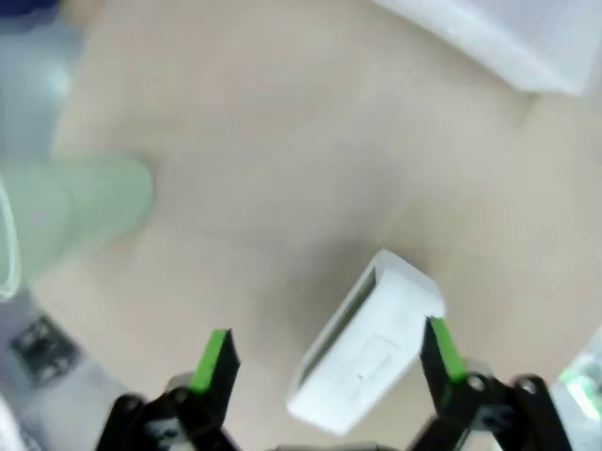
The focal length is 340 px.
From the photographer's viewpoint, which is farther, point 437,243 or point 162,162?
point 162,162

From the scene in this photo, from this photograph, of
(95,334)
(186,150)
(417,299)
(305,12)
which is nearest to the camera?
(417,299)

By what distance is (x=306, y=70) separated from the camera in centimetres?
24.4

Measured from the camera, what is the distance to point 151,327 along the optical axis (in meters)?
0.334

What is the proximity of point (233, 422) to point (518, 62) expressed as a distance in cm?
42.5

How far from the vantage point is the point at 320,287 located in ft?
0.916

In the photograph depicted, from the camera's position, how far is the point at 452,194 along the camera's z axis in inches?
9.47

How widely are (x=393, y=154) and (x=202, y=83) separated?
0.169 m

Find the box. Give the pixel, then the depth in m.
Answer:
[367, 343], 0.202 m

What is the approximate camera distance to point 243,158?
0.885 feet

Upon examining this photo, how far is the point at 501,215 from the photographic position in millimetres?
235

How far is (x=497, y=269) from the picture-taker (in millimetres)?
244

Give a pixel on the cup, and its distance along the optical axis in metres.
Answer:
(76, 211), 0.194 metres

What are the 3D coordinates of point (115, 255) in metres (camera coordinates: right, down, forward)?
(-0.196, 0.026, 0.323)

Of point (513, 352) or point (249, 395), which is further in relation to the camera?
point (249, 395)

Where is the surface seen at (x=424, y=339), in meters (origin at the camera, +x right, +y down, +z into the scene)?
(0.053, 0.047, 0.135)

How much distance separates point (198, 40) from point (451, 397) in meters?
0.306

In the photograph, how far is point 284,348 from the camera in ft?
0.983

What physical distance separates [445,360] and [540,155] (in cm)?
20.6
